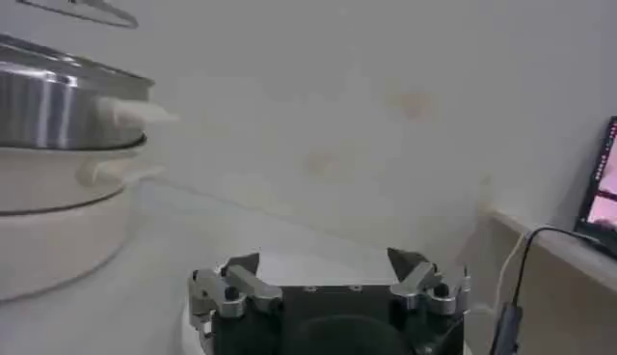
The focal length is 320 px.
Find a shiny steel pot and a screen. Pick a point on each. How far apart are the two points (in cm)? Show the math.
Shiny steel pot: at (58, 107), depth ≈ 25.5 cm
Screen: at (600, 184), depth ≈ 60.4 cm
Difference in the image plane ≈ 77.3 cm
Depth difference = 60.4 - 25.5 = 34.9 cm
Straight-line distance = √(difference in the image plane² + depth difference²) = √(77.3² + 34.9²) = 84.8 cm
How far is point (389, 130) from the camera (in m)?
0.639
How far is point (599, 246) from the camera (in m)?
0.510
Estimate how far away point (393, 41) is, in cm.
59.9
